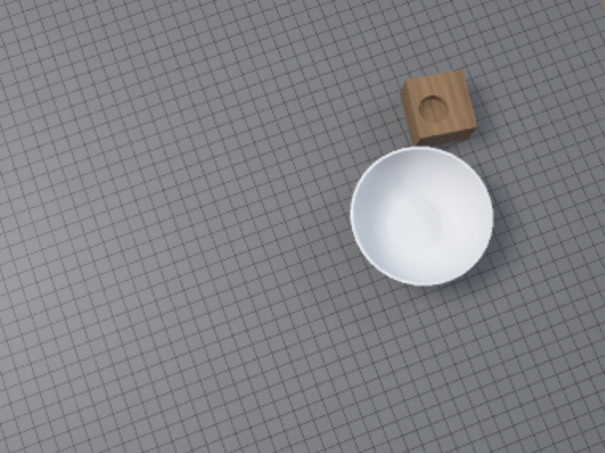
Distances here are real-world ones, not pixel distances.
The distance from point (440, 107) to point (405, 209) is 128 millimetres.
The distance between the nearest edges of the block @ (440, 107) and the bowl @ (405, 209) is 15 millimetres.
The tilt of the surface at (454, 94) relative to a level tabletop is 1°.
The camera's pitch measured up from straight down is 13°.
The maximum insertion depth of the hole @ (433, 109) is 11 millimetres.
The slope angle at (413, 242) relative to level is 0°.
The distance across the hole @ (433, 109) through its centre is 35 millimetres.
